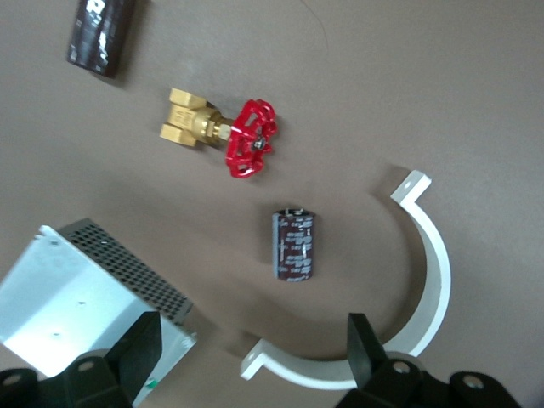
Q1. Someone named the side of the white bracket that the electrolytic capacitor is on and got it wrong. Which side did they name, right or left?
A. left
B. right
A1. B.

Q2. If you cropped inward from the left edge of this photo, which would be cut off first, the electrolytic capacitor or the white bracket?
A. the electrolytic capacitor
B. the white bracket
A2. A.

